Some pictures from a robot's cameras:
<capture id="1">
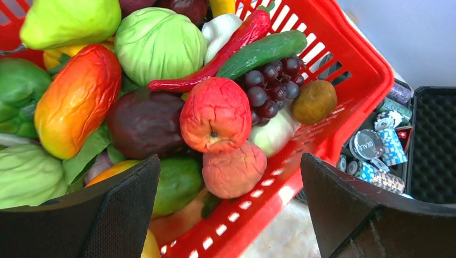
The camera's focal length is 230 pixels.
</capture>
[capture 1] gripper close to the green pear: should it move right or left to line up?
Left

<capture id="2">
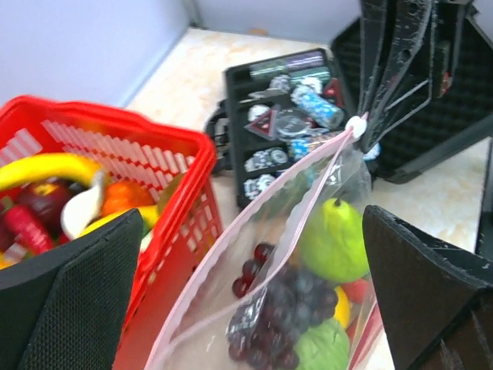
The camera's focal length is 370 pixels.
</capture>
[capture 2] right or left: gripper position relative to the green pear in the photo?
Left

